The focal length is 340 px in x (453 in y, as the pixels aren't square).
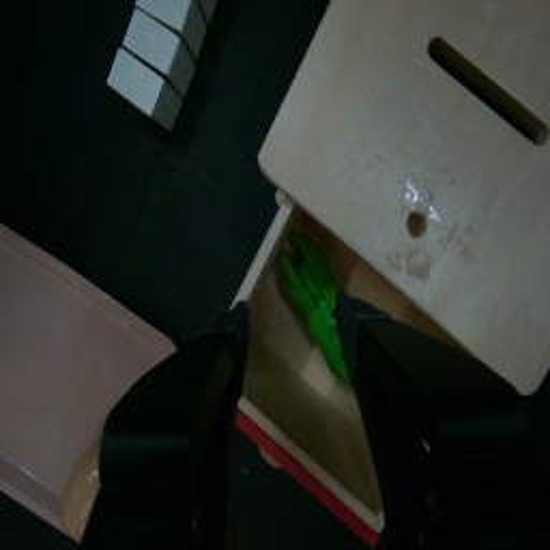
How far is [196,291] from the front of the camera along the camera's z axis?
285mm

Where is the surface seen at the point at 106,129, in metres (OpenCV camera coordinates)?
(-0.146, -0.096, 0.292)

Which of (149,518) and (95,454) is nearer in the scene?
(149,518)

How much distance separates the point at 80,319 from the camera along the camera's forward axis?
293 mm

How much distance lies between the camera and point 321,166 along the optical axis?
16.1 centimetres

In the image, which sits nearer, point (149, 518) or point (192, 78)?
point (149, 518)

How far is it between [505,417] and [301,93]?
0.425 feet

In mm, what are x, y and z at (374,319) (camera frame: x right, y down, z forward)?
(34, 11, 116)

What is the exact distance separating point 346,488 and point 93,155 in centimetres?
28.1

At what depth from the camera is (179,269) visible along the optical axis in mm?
286

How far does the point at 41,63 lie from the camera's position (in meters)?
0.297

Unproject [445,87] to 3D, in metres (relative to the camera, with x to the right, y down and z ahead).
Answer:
(0.079, -0.066, 0.154)

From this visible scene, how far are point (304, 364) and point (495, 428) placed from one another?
0.660 ft

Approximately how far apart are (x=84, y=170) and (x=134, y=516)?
11.22 inches

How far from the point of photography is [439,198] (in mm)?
156

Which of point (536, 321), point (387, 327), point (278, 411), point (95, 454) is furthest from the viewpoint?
point (95, 454)

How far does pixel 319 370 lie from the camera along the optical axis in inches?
10.57

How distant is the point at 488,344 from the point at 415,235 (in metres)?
0.051

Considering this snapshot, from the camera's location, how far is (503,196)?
0.154 metres

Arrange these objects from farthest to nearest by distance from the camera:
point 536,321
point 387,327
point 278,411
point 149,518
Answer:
point 278,411 > point 536,321 > point 387,327 > point 149,518

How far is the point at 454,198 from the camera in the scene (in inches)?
6.12

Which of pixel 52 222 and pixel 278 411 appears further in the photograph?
pixel 52 222

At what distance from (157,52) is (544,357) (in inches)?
11.02
